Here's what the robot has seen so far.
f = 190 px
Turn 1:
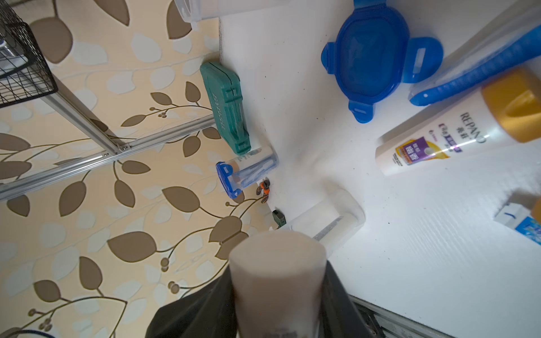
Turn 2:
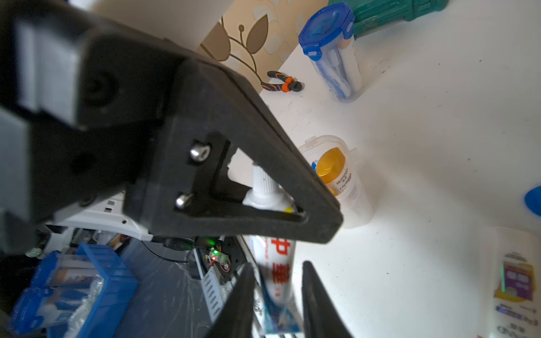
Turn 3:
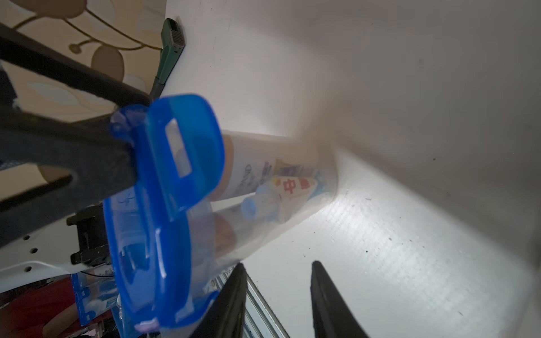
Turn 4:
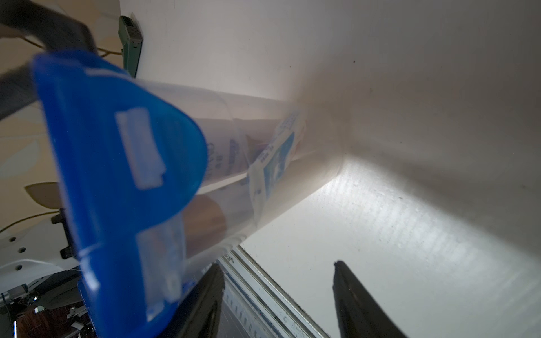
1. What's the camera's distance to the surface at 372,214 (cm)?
14.4 centimetres
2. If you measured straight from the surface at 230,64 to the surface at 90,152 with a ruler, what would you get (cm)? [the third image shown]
22.3 centimetres
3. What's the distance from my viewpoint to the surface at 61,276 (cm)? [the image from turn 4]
25.9 centimetres
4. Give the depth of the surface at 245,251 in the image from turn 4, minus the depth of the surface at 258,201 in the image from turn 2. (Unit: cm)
16.2 centimetres
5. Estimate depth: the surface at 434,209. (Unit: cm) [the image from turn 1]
20.2 centimetres
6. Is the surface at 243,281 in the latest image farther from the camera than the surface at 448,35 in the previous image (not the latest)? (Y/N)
Y
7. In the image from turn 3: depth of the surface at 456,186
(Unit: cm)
11.7 centimetres
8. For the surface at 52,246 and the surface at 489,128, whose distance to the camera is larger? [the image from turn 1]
The surface at 52,246
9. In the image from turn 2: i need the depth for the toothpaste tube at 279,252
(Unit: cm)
9.7 centimetres
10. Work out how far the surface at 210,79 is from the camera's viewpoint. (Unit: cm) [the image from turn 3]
28.0 centimetres
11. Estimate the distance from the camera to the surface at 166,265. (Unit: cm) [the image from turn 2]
48.7 centimetres
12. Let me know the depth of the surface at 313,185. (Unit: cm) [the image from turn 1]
38.8 centimetres
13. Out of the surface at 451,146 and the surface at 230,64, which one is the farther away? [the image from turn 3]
The surface at 230,64
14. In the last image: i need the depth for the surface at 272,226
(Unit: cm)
21.3 centimetres
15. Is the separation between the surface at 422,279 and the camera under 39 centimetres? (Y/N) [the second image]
Y
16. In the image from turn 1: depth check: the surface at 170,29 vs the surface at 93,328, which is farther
The surface at 93,328
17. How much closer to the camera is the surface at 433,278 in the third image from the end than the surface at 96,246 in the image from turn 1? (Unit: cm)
41.0 centimetres
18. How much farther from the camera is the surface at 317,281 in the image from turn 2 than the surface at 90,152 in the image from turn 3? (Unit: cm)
2.2 centimetres
